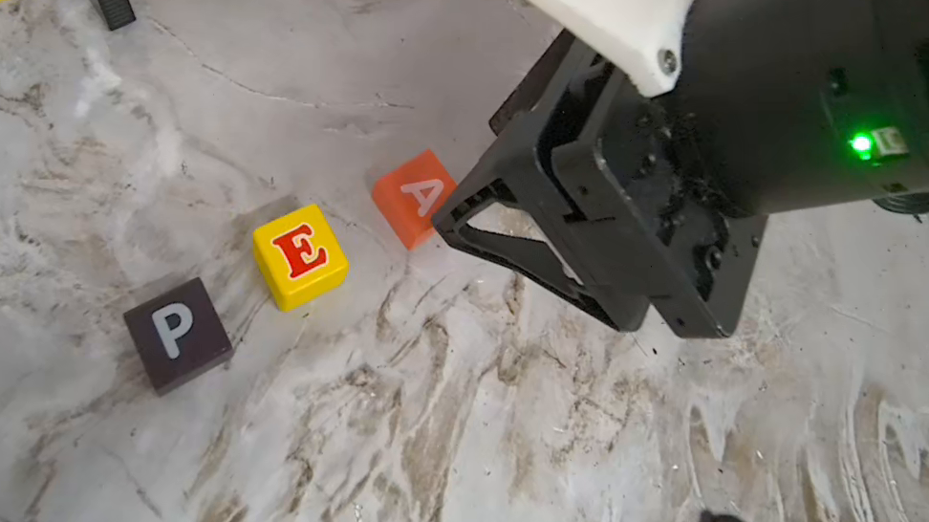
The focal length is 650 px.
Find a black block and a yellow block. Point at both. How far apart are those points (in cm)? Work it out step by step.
Black block: pixel (177, 328), depth ≈ 23.3 cm
Yellow block: pixel (298, 252), depth ≈ 24.9 cm
Gap across the image ≈ 4.8 cm
Depth gap = 24.9 - 23.3 = 1.6 cm
Total distance = √(gap across the image² + depth gap²) = √(4.8² + 1.6²) = 5.1 cm
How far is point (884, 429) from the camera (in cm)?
28.5
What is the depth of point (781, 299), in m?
0.304
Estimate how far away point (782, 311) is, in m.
0.301
